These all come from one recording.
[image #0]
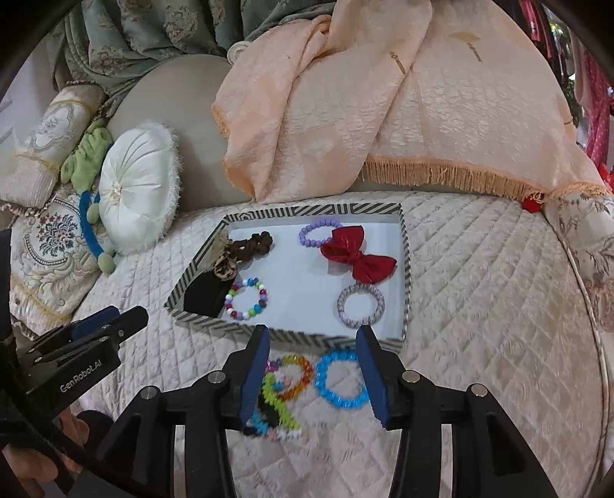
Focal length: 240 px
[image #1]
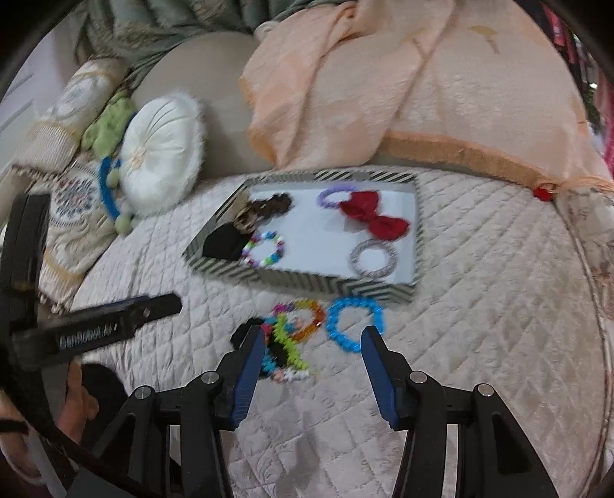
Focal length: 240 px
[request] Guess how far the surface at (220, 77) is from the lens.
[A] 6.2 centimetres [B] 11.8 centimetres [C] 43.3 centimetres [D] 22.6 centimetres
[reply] C
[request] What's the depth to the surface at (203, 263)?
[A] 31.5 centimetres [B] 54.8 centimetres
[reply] A
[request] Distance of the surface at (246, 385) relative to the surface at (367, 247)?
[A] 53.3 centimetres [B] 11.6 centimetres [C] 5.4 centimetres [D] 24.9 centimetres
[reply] D
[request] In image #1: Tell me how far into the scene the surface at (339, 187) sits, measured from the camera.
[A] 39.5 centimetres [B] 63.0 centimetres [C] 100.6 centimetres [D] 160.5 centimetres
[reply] A
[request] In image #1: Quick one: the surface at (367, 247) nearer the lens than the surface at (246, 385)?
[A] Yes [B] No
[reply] B
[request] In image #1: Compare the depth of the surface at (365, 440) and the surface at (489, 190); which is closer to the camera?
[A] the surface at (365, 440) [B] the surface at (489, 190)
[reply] A
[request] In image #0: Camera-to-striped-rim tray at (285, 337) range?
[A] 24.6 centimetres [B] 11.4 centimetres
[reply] A
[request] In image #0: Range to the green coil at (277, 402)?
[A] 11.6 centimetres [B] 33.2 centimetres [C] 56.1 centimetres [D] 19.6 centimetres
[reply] D
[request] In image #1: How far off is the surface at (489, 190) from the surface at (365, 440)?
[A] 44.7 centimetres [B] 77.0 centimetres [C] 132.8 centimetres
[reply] A
